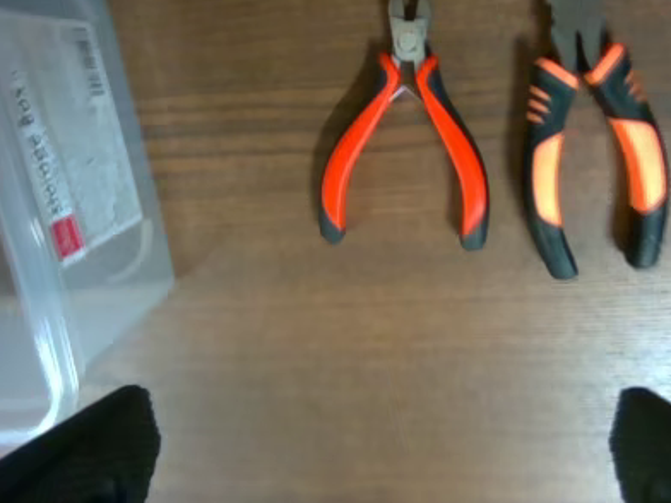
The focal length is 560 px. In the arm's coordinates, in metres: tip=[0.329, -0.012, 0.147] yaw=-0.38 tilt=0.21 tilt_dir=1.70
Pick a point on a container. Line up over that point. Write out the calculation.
Container: at (0, 202)
Where the gripper would land: (421, 205)
Error right in the image ≈ -0.117 m
Error up in the image ≈ 0.020 m
Image right, in the arm's axes = (cos(yaw), sin(yaw)) = (cos(-0.38), sin(-0.38)) = (0.929, -0.371)
Image up, in the arm's axes = (-sin(yaw), cos(yaw)) = (0.371, 0.929)
Move = error right * image right + error up * image up = -0.117 * (0.929, -0.371) + 0.020 * (0.371, 0.929) = (-0.101, 0.062) m
New position = tip + move = (0.329, -0.012) + (-0.101, 0.062) = (0.228, 0.050) m
Distance to move = sqrt((-0.101)^2 + 0.062^2) = 0.119 m
Lined up before the move (within 0.02 m)? 0.119 >= 0.02, so no
